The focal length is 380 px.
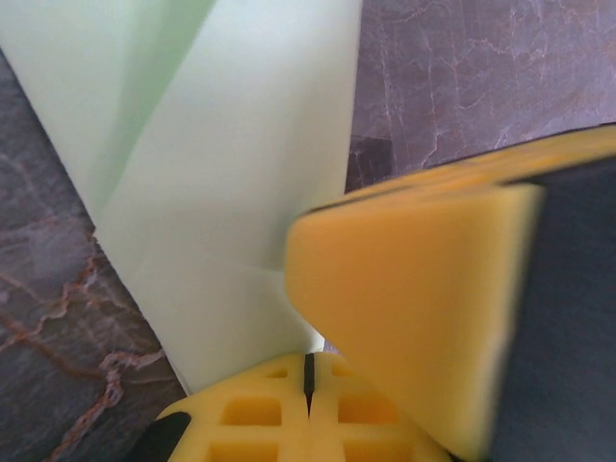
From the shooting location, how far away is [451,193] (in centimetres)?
4.7

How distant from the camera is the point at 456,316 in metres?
0.044

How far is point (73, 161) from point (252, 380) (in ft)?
0.166

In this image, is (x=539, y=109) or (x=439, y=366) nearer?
(x=439, y=366)

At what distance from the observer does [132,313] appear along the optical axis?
2.62 inches

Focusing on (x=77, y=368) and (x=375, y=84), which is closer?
(x=77, y=368)

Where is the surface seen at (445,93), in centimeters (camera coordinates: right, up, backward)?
(4.4, 4.3, -11.8)

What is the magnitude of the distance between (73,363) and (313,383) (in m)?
0.042

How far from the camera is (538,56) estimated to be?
15.8 centimetres

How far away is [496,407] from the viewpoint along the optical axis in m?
0.045

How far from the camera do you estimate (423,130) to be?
4.48 inches

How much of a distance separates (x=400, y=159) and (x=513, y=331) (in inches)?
2.89

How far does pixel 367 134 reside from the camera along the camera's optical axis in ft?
0.322

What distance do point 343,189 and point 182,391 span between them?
0.058 meters

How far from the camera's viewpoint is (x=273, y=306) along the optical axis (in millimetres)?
85

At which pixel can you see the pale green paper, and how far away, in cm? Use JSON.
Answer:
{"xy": [222, 192], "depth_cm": 7.2}

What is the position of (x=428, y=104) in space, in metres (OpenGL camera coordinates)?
(0.038, 0.038, -0.113)

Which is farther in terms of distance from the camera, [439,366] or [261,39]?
[261,39]
